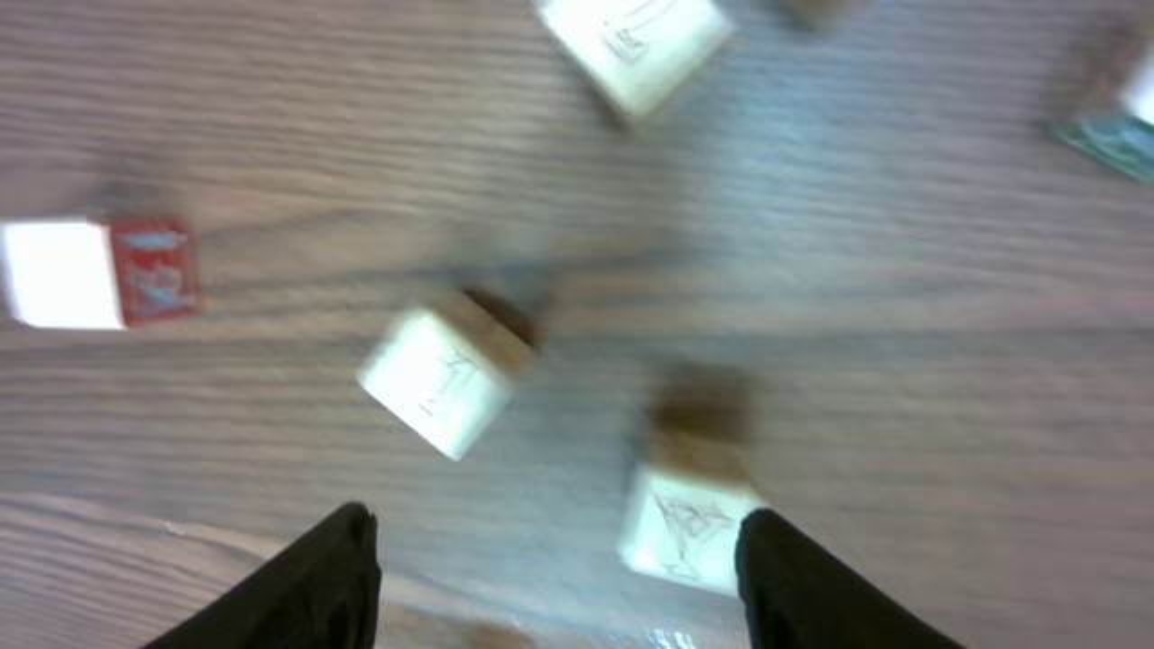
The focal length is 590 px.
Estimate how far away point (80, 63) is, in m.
0.18
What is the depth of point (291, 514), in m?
0.20
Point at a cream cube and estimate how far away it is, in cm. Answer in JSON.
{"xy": [695, 498], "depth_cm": 14.5}
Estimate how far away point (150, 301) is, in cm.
17.2
